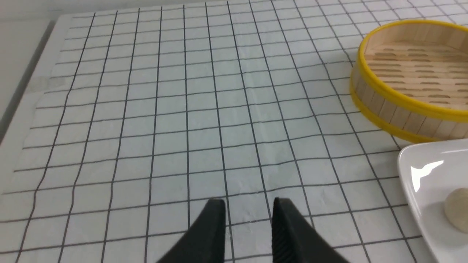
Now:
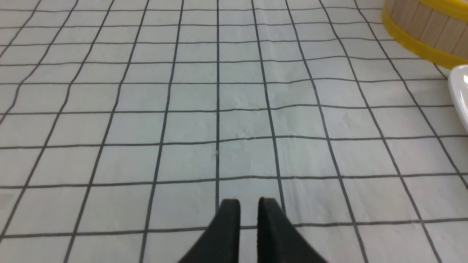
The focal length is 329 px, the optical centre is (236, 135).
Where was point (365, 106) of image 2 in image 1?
[337, 182]
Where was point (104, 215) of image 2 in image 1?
out of view
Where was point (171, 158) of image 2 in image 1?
hidden
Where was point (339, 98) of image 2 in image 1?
[318, 176]
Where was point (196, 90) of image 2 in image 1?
[209, 179]
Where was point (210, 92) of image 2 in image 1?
[219, 180]
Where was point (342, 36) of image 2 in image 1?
[317, 112]
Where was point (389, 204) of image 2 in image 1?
out of view
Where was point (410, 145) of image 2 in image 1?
[370, 216]
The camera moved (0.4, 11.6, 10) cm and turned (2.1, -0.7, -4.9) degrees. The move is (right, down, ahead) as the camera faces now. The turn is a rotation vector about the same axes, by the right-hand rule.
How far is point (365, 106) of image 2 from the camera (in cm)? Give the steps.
Same point in image 1: (337, 182)
Lens distortion: small
Corrected for the turn = (337, 182) rotated by (-2.1, 0.7, 4.9) degrees = (337, 203)
Shift in y = 203 - 106 = 97 px
Pixels from centre = 203 - 135 = 68 px
Depth = (focal length * move down - pixels from centre * move ahead) / shift = (329 * 11.6 - 68 * 10) / 97 = (3816.4 - 680) / 97 = 3136.4 / 97 = 32.3 cm
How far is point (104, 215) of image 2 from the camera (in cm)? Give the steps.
Same point in image 1: out of view, so can't triangulate
Estimated depth ~ 23.4 cm
